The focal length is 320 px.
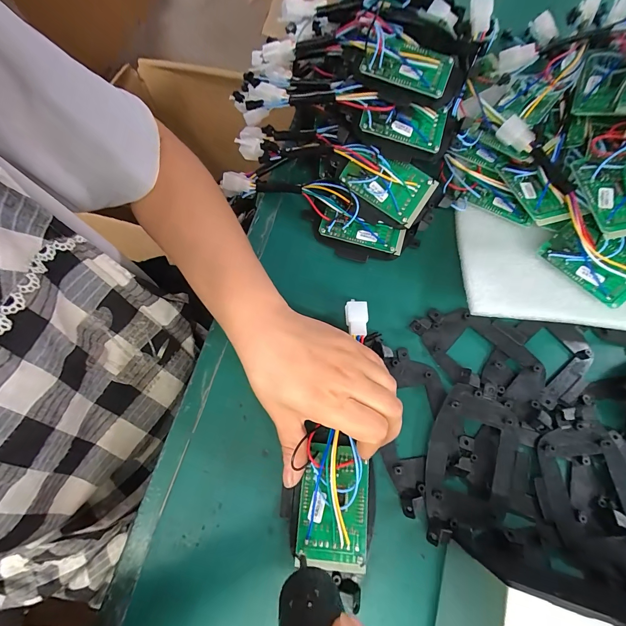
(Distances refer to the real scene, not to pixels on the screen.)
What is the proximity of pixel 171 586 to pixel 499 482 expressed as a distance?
249 mm

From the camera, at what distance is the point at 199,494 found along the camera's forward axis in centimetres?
24.6

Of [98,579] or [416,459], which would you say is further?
[98,579]

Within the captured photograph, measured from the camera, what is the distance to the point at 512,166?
31.1 cm

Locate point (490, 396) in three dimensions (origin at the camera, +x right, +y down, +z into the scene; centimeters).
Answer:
(14.1, 6.6, 25.5)

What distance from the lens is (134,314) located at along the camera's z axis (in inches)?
11.42

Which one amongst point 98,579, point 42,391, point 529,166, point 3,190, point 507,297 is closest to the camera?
point 3,190

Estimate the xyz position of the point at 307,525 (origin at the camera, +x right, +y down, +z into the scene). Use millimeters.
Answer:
(-4, 154, 231)

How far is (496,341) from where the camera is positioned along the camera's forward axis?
27.9 centimetres

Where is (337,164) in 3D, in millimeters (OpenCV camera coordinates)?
(24, -146, 314)

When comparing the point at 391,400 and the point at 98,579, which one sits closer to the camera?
the point at 391,400

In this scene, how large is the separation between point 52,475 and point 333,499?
0.729 feet

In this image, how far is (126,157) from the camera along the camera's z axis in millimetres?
242

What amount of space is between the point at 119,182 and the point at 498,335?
0.34 meters

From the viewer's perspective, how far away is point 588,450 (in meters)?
0.25

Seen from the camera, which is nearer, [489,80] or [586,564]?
[586,564]

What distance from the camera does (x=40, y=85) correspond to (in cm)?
19.3

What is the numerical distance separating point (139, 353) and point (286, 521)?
0.659ft

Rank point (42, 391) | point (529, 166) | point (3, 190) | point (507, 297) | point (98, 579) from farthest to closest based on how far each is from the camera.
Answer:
point (98, 579), point (529, 166), point (507, 297), point (42, 391), point (3, 190)

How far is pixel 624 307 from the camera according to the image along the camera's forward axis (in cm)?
26.1

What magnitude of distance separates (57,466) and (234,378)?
151mm

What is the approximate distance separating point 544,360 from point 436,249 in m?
0.13

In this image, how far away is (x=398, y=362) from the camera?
273mm
